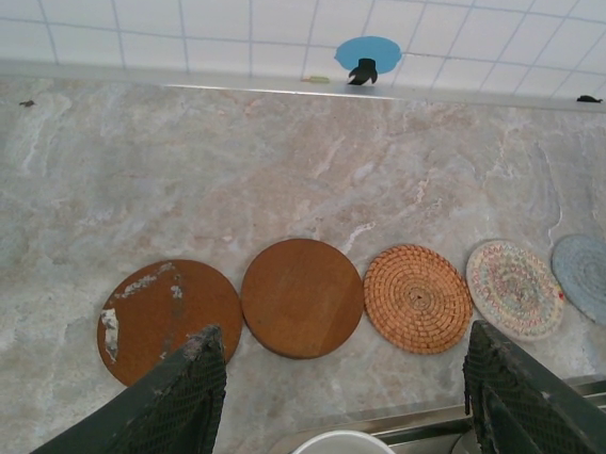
Operator: In the wrist camera image, does the metal tray at (432, 433) need to be moved right or left to be at the worn brown coaster at (164, 303)?
Robot: Left
Operator: down or up in the image to bring the gripper closer to the metal tray at (432, 433)?
Robot: Down
Operator: vertically in the picture, does the worn brown coaster at (164, 303) go down or up to reach the metal tray at (432, 433)?
Robot: Down
